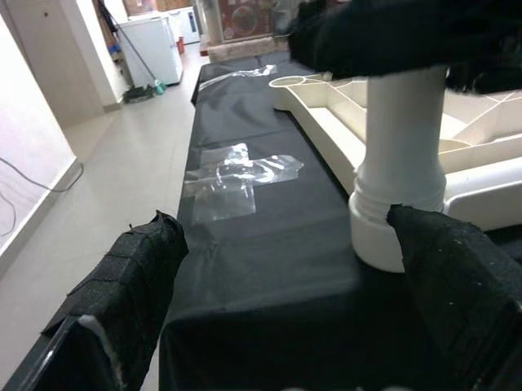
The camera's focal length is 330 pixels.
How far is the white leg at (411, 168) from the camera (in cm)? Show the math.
Real span ≈ 4.2 cm
Opposite edges: (363, 163), (442, 172)
Apparent span = √((442 - 363)² + (172 - 163)²) = 80 px
Depth = focal length · real span / apparent span = 330 · 4.2 / 80 = 17.3 cm
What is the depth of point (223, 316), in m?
0.21
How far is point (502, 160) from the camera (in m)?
0.26
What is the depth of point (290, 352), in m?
0.21
